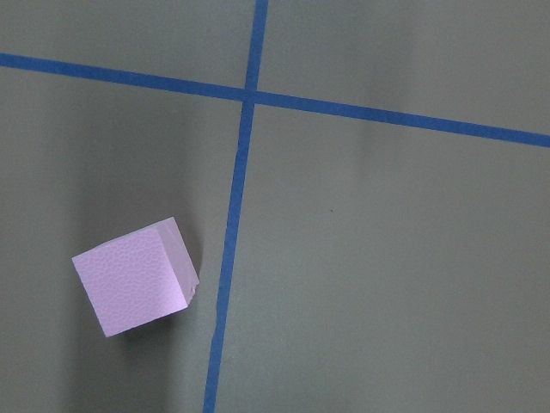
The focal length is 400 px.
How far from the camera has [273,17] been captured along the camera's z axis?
0.321 m

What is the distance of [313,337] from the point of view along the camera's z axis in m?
0.351

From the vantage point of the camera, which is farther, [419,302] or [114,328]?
[419,302]

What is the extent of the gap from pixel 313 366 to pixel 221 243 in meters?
0.138

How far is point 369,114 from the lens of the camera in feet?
1.095

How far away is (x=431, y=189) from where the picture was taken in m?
0.343

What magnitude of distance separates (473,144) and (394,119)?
0.073 meters

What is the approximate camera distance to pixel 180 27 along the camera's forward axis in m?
0.318

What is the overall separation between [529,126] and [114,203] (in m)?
0.361

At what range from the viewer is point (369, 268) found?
348mm

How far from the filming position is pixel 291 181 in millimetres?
336

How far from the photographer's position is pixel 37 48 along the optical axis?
1.028 feet

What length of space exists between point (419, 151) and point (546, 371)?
24.0cm

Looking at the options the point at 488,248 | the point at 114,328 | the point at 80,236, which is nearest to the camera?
the point at 114,328

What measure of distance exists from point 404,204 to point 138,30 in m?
0.262

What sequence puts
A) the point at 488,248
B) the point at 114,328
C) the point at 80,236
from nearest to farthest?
the point at 114,328 → the point at 80,236 → the point at 488,248

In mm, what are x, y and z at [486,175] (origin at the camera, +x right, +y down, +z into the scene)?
(184, -25, 345)

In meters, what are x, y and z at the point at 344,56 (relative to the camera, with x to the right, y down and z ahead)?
(0.057, -0.123, 0.327)

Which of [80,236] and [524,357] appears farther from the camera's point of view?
[524,357]

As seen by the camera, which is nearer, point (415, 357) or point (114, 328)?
point (114, 328)

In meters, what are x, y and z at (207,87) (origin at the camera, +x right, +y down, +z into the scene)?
(-0.055, -0.096, 0.324)

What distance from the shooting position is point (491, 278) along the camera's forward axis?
1.163 feet
